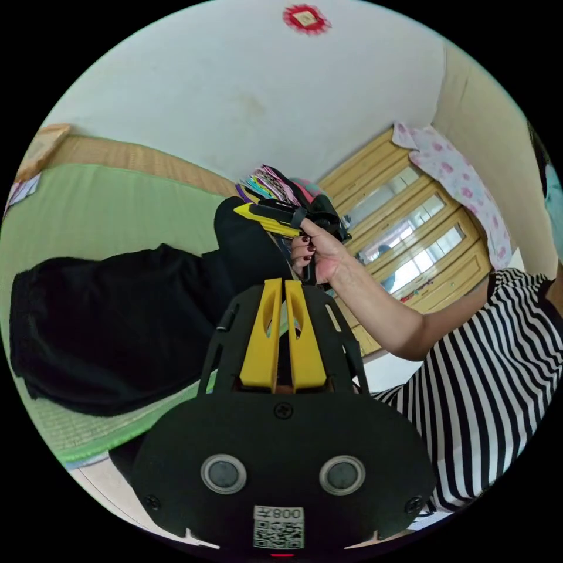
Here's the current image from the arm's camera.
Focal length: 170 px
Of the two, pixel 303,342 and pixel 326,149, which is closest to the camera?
Out of pixel 303,342 and pixel 326,149, closest to the camera is pixel 303,342.
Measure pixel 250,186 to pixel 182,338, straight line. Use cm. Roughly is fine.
The straight-line distance between pixel 250,186 and pixel 182,338 is 104 centimeters.
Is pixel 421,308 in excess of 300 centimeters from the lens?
no
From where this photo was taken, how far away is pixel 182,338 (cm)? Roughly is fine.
The scene depth at pixel 182,338 is 28 centimeters.
